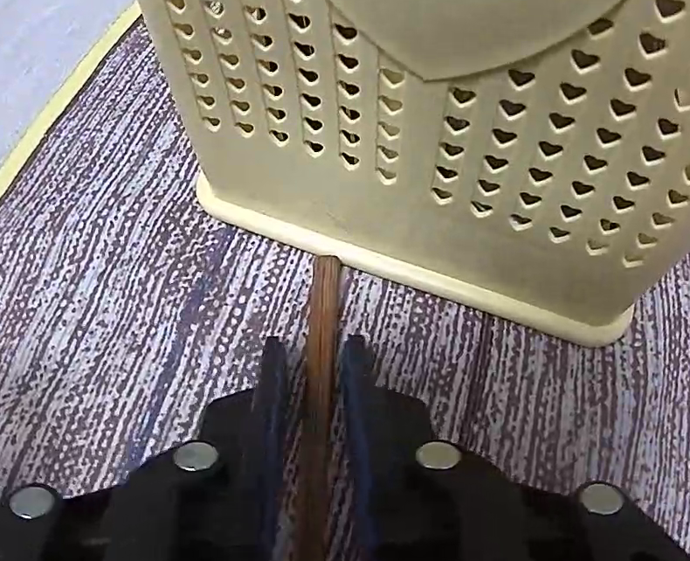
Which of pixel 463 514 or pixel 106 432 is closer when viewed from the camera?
pixel 463 514

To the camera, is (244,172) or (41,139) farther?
(41,139)

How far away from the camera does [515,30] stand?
0.225 feet

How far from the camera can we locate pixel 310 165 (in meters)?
0.120

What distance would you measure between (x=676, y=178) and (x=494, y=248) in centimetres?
4.7

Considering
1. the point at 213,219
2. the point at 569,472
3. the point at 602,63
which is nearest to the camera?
the point at 602,63

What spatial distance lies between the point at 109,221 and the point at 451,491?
12.6cm

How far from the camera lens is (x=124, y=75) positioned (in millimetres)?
186

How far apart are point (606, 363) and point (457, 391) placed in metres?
0.042

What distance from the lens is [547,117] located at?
8.2 centimetres

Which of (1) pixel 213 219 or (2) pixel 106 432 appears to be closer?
(2) pixel 106 432

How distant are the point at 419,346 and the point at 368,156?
5.1 centimetres

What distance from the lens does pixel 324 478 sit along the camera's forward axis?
0.387 feet

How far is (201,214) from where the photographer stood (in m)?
0.154

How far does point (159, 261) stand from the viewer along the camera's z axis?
14.5 cm

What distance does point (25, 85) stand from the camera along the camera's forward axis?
0.186 meters

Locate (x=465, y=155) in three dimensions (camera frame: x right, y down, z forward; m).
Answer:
(0.023, -0.023, 0.097)

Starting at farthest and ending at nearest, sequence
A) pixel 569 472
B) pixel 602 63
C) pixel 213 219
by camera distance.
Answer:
pixel 213 219 → pixel 569 472 → pixel 602 63

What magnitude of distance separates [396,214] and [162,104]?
4.11 inches

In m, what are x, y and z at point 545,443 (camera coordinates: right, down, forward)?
(0.049, 0.041, 0.121)

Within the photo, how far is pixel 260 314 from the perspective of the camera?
0.454ft

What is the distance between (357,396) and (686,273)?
112mm

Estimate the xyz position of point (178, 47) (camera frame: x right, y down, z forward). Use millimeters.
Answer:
(-35, -48, 102)
